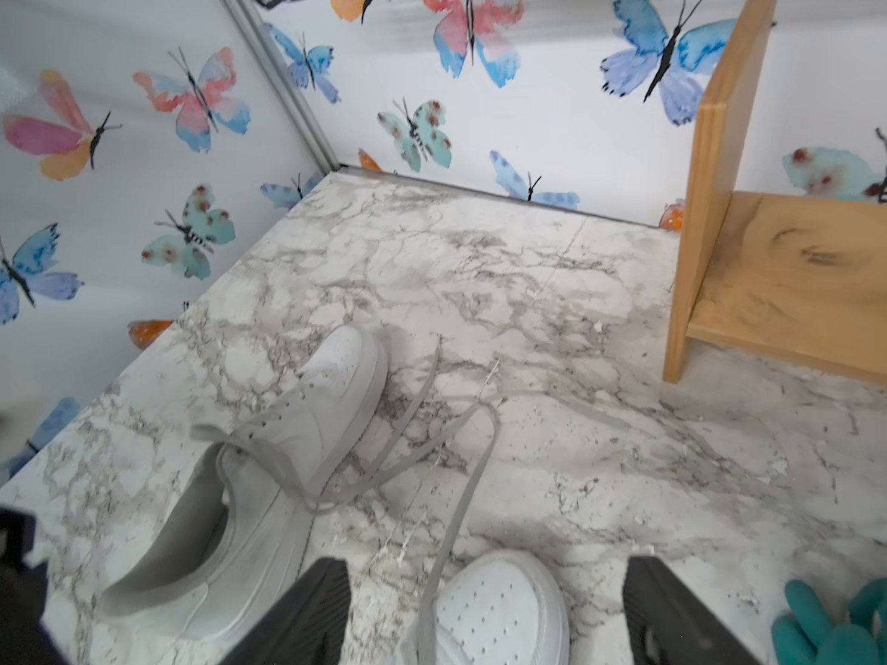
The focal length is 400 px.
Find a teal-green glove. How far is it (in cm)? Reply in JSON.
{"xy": [828, 657], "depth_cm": 20.9}
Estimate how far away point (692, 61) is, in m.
0.351
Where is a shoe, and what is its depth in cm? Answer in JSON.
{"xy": [501, 612], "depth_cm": 24.1}
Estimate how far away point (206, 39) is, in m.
0.598
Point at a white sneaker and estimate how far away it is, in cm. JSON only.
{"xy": [219, 565], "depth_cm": 27.6}
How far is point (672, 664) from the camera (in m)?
0.075
